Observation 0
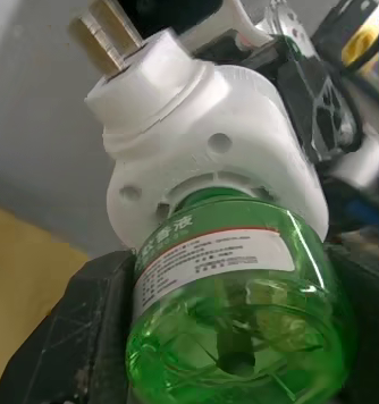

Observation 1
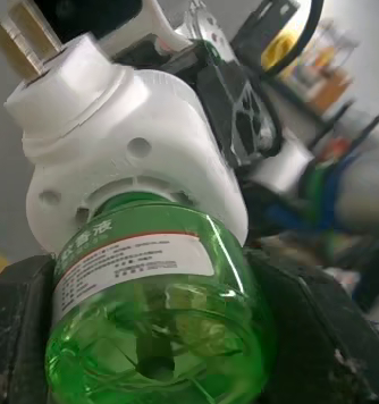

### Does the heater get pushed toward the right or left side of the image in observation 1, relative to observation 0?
Left.

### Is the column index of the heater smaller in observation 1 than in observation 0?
Yes.

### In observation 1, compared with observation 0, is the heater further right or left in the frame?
Left.

